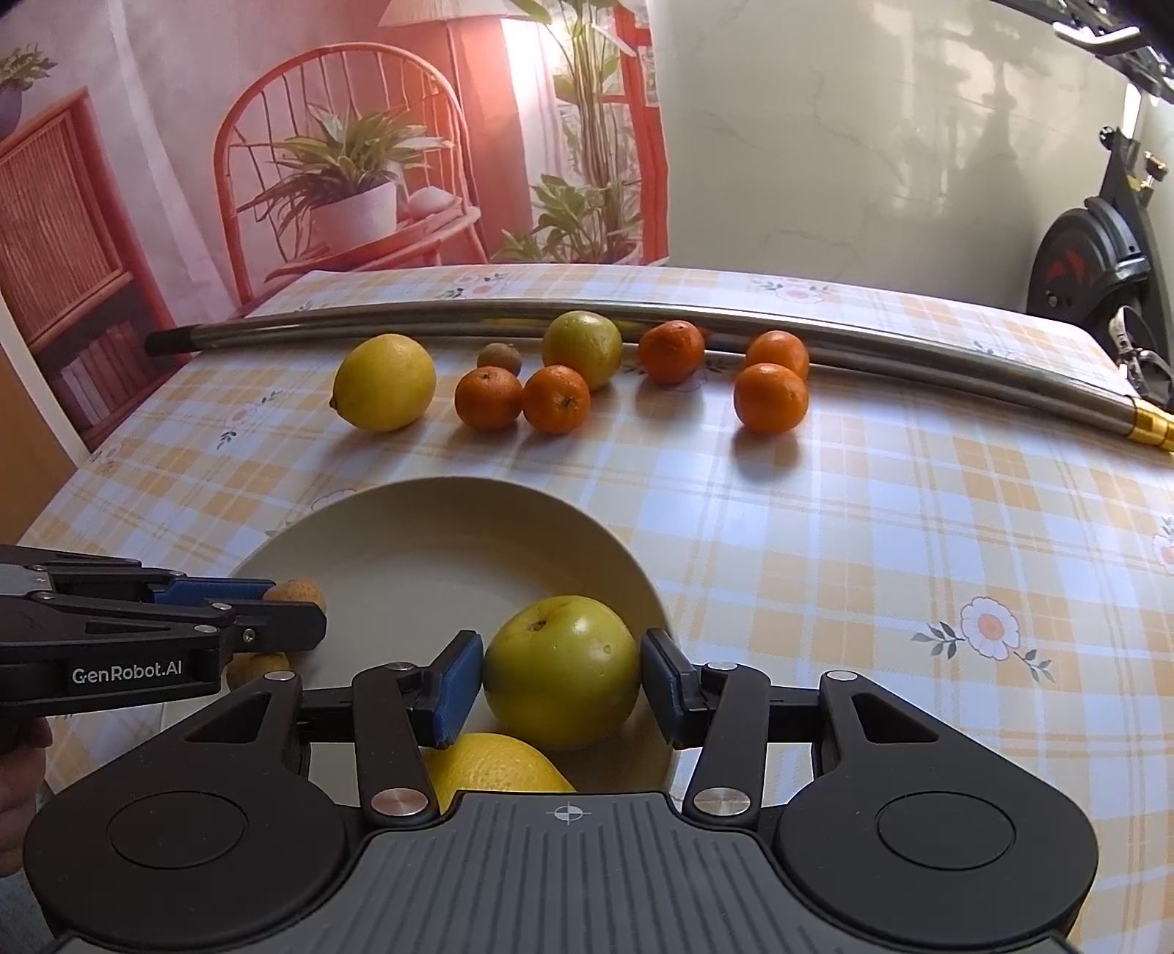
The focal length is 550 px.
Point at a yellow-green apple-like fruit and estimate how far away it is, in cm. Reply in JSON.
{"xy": [562, 671], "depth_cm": 12.6}
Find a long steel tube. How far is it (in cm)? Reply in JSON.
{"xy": [843, 330], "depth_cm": 28.3}
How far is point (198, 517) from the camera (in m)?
0.29
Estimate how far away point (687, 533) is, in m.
0.23
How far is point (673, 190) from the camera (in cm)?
115.9
